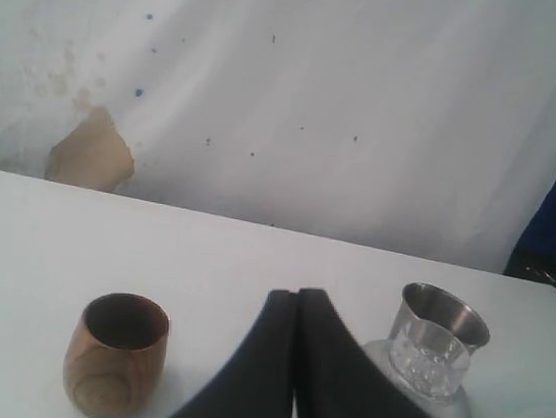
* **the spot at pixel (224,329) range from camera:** 54.9 cm.
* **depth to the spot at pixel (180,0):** 65.5 cm.
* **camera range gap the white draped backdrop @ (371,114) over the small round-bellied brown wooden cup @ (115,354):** 40.8 cm.
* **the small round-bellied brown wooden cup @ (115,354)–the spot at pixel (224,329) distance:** 18.8 cm.
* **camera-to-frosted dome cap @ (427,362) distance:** 46.0 cm.
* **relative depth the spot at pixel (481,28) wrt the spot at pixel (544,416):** 13.9 cm.
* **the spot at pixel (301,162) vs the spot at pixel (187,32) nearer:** The spot at pixel (187,32).
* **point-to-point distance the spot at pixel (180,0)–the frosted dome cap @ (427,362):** 52.7 cm.
